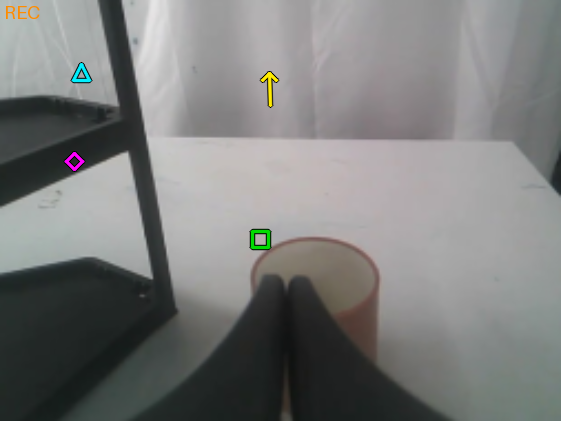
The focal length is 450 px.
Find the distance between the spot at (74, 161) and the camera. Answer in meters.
0.273 meters
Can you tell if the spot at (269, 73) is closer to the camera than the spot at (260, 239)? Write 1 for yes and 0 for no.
0
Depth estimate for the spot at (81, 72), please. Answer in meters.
0.847 meters
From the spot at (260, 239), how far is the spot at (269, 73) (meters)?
0.382 meters
